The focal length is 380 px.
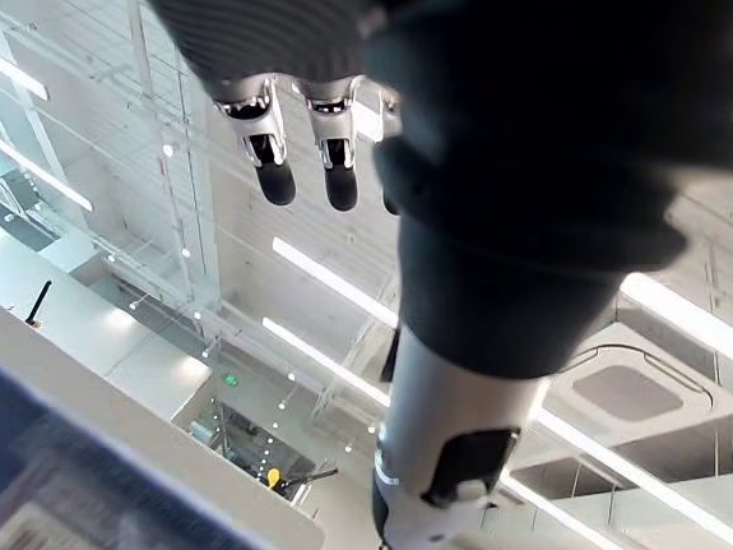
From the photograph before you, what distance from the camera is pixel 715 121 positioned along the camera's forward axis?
1.71 inches

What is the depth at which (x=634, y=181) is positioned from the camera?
0.046m

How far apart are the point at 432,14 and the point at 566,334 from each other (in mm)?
42

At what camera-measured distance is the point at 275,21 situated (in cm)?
5.3

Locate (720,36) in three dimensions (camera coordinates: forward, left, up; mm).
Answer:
(42, -40, 27)

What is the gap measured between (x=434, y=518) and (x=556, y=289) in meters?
0.040

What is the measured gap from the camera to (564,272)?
4.3cm

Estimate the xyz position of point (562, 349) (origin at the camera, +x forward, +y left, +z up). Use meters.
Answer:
(0.048, -0.025, -0.009)

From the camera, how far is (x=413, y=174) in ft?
0.165

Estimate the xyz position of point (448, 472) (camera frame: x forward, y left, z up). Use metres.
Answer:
(0.054, -0.012, -0.028)

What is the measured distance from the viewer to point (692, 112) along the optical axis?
0.043m

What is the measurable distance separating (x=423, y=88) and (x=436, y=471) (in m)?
0.052

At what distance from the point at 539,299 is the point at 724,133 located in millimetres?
30

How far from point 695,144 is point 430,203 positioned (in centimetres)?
3.2

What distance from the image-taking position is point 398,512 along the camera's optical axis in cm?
6.2

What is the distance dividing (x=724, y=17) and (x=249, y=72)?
0.065 m

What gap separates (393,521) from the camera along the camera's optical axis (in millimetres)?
64

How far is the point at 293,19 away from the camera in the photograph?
0.052 m
